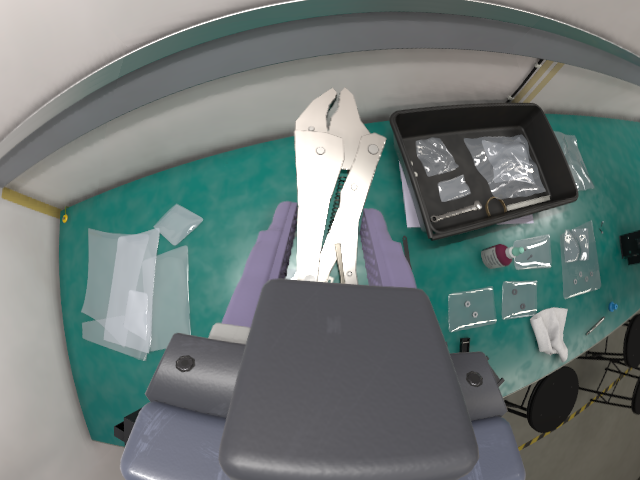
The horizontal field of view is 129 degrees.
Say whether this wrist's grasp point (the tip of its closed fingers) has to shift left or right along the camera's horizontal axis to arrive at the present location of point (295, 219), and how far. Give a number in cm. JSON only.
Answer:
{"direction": "left", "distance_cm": 1.9}

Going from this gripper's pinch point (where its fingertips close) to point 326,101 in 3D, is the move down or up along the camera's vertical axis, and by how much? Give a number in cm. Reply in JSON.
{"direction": "up", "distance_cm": 7.8}

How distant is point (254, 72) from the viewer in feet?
1.17

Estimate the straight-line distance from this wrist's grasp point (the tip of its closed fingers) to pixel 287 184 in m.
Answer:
0.36

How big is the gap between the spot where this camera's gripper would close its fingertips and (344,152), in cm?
4.1

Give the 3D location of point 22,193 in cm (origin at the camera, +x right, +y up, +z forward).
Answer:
(-70.5, 11.0, 40.3)

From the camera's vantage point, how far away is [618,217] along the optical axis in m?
0.48

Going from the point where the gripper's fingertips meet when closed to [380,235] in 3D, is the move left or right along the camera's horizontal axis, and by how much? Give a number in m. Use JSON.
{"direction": "right", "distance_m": 0.024}

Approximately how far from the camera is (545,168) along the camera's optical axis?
48.7 cm

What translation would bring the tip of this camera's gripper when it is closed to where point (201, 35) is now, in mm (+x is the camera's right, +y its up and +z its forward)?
(-145, 227, 86)

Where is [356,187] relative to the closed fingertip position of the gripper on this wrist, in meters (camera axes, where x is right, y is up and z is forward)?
(0.016, 0.017, -0.005)

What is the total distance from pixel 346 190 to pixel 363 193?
0.033 feet

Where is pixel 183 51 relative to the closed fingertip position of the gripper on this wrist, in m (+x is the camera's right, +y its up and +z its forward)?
(-0.175, 0.221, 0.104)

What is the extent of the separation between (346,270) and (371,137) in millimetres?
83

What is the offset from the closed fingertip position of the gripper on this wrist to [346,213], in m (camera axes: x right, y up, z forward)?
(0.010, 0.002, -0.007)

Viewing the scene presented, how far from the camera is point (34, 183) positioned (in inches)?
15.60

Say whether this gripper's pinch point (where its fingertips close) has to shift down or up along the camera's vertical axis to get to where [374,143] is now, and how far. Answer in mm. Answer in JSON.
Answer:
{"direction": "up", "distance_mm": 47}

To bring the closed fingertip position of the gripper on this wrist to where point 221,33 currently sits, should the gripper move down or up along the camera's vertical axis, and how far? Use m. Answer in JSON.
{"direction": "up", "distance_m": 0.230}

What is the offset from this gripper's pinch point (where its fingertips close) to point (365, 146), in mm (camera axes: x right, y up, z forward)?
(22, 44, -1)
